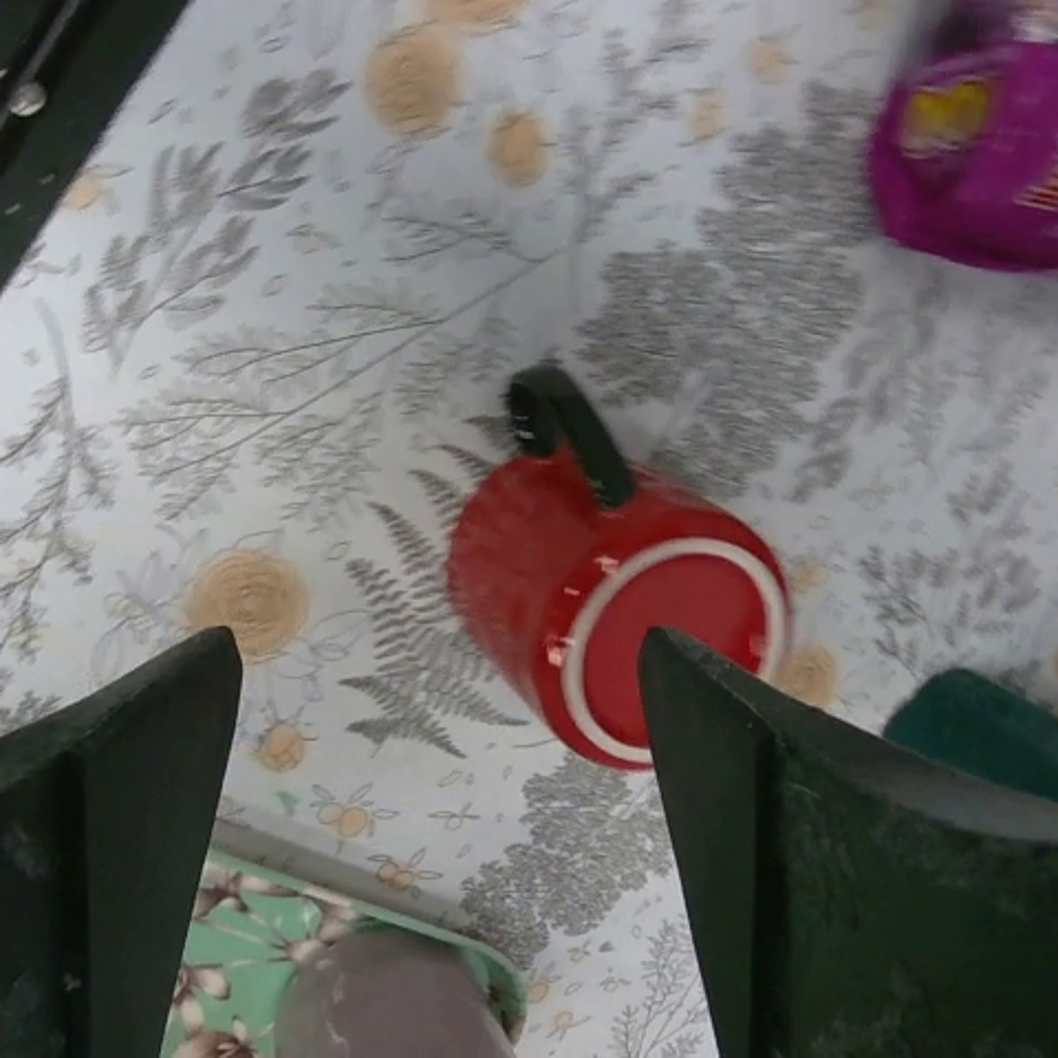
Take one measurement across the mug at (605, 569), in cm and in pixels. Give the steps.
True size ≈ 7.7 cm
Opposite edges: (510, 683), (678, 483)
Apparent size = √((678 − 510)² + (683 − 483)²) = 261 px
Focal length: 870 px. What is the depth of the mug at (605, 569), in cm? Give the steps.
Depth = focal length × true size / apparent size = 870 × 7.7 / 261 = 25.7 cm
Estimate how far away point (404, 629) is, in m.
0.314
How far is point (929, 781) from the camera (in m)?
0.080
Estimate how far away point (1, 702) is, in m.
0.282
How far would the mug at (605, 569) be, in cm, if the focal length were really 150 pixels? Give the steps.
Depth = focal length × true size / apparent size = 150 × 7.7 / 261 = 4.4 cm
